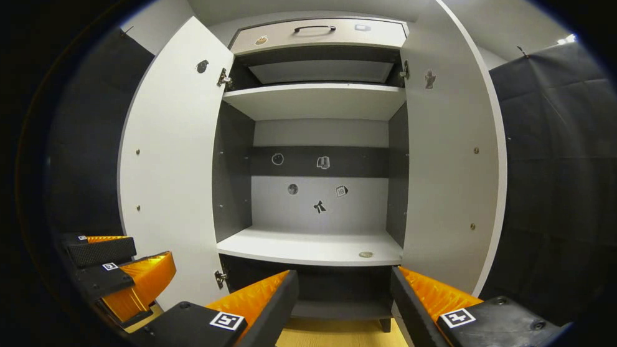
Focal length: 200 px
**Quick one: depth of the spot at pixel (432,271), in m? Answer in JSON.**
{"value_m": 0.235}

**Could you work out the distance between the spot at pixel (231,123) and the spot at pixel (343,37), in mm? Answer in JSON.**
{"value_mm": 412}

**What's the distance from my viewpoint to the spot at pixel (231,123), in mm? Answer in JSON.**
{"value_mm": 548}

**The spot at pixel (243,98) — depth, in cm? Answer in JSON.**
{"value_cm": 48.1}

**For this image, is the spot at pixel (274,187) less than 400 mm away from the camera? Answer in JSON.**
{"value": false}

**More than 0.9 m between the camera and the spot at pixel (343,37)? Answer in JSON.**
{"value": false}

